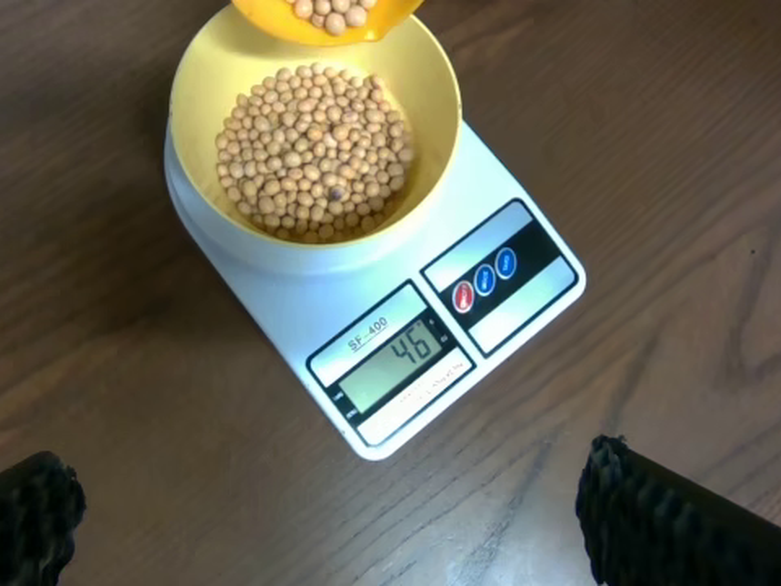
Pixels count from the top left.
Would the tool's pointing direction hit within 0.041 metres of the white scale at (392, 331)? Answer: No
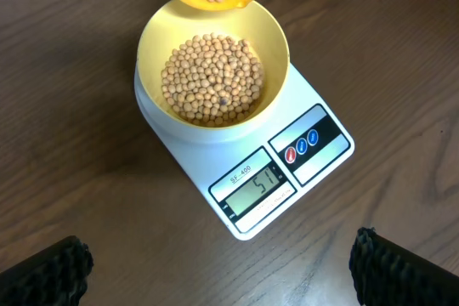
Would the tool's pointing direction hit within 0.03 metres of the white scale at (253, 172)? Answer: No
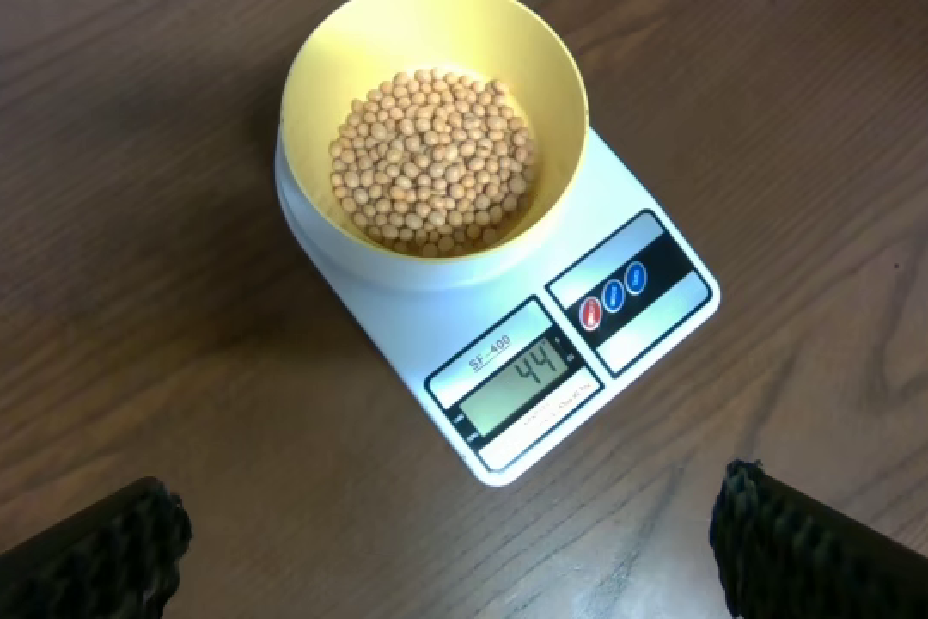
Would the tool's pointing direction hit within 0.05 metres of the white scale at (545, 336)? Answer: No
